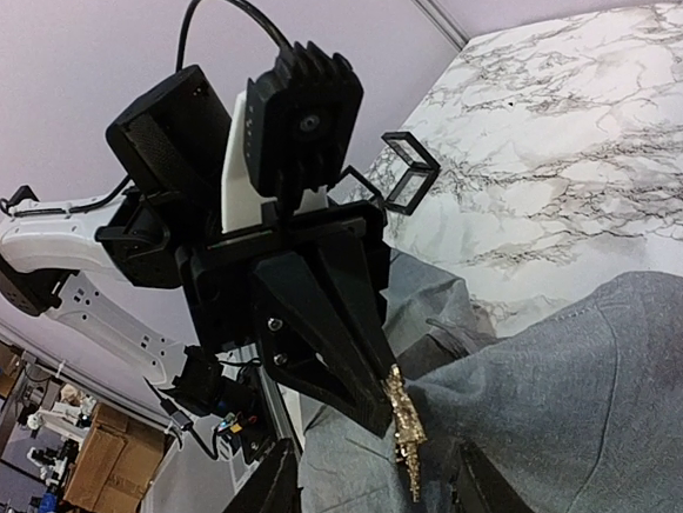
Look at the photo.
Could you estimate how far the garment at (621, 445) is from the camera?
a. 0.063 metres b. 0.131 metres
b
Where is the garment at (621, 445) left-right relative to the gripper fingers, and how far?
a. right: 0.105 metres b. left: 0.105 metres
a
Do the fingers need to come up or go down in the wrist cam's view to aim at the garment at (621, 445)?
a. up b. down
b
